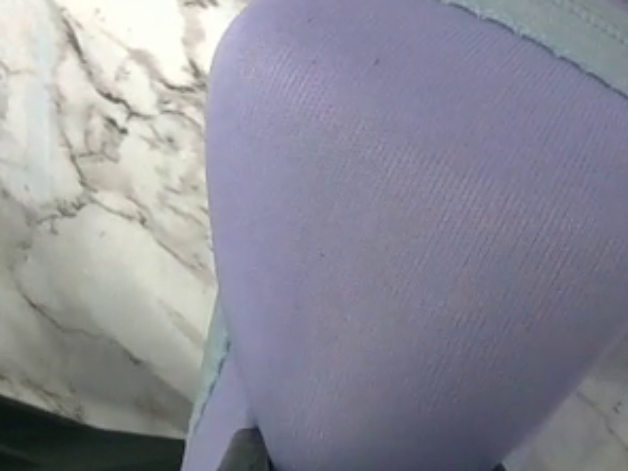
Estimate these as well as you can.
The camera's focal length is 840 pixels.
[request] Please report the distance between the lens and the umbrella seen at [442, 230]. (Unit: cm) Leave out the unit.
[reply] 9.8
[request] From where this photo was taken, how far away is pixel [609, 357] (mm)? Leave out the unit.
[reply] 152
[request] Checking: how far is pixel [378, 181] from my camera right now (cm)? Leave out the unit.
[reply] 10.0
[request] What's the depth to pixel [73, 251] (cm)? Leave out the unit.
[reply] 24.7
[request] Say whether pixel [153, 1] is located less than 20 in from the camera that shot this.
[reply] yep
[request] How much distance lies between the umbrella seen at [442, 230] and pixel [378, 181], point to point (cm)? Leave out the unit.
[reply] 0.9
